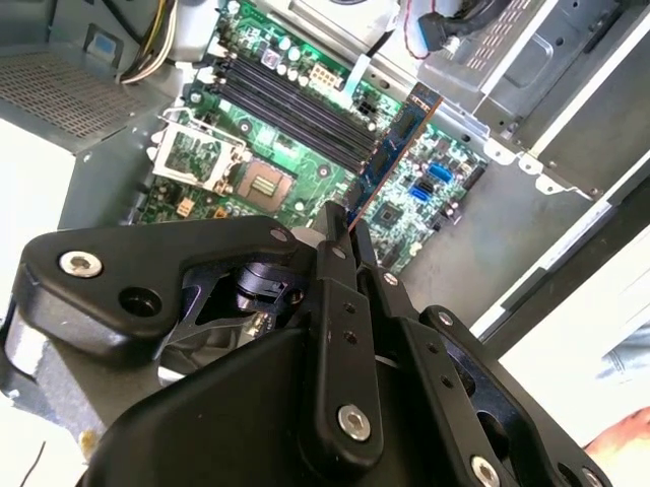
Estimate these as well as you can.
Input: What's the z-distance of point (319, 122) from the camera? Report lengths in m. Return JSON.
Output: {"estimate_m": 0.322}
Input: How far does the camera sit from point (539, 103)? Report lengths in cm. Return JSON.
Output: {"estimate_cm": 32.8}
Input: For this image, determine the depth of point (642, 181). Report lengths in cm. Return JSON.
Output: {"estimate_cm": 19.6}
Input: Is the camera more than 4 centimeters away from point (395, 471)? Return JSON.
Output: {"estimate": true}
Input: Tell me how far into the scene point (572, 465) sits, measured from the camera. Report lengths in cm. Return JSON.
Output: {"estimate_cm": 8.0}
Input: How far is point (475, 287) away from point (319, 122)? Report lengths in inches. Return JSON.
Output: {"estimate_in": 6.9}
